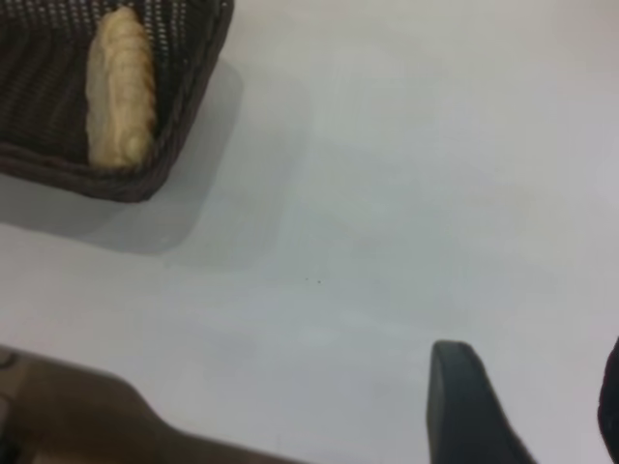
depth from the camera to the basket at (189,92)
15.5 inches.
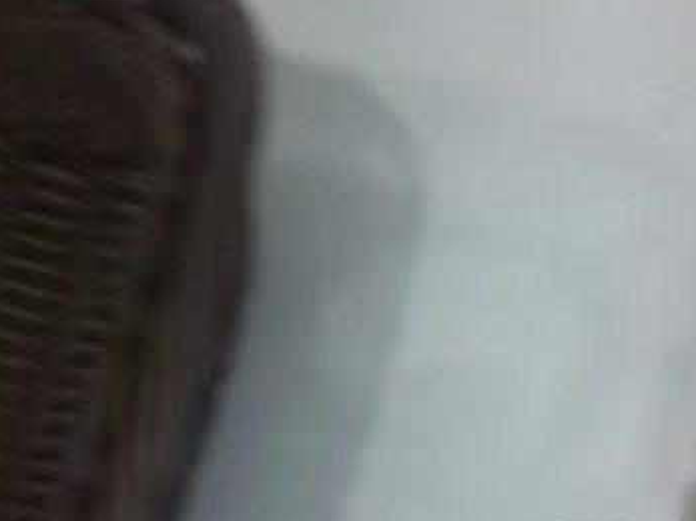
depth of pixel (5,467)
11.4 inches.
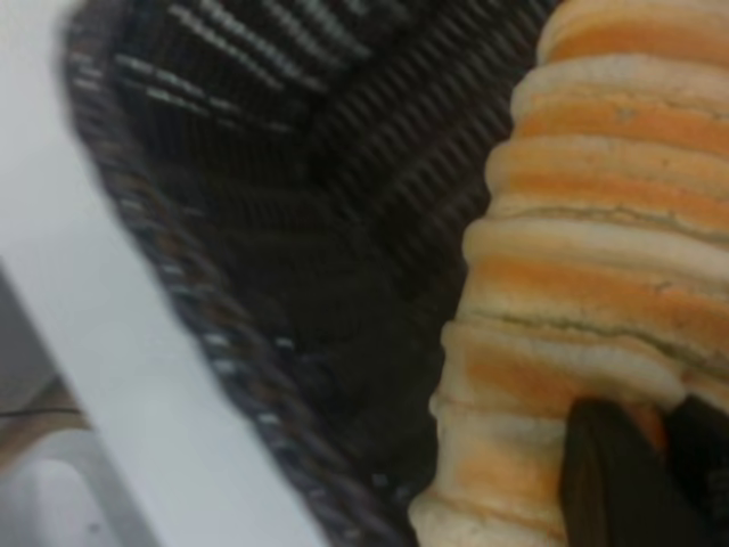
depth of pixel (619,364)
4.6 inches.
